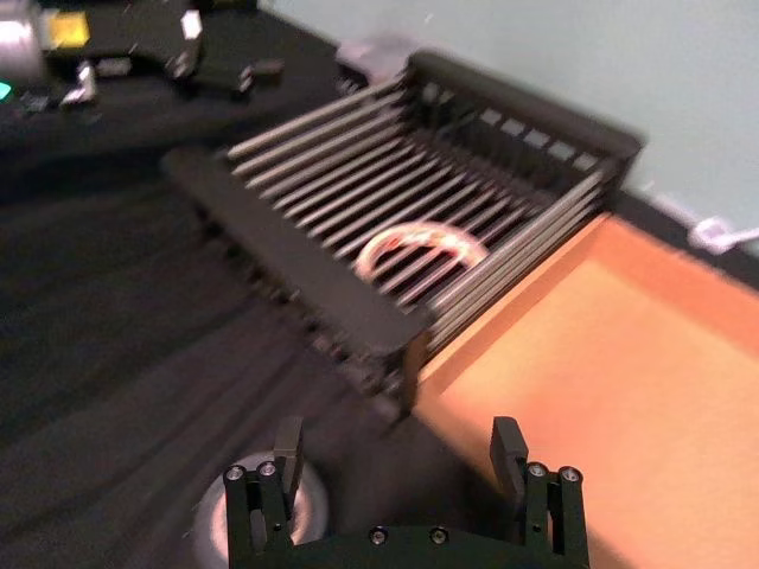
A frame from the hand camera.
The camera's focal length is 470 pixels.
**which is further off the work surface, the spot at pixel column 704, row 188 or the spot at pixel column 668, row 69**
the spot at pixel column 668, row 69

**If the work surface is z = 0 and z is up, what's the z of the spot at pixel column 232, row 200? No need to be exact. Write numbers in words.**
three inches

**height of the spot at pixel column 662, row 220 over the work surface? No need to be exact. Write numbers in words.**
zero inches

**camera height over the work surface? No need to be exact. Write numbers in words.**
ten inches

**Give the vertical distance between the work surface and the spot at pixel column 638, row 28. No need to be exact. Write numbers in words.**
five inches

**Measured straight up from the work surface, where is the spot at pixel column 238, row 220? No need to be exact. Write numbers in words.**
three inches

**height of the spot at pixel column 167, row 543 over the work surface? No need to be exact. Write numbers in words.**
zero inches

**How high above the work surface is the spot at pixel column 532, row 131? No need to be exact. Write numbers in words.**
three inches

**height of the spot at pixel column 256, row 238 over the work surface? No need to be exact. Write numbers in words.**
three inches

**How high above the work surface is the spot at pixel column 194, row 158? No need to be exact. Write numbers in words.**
three inches

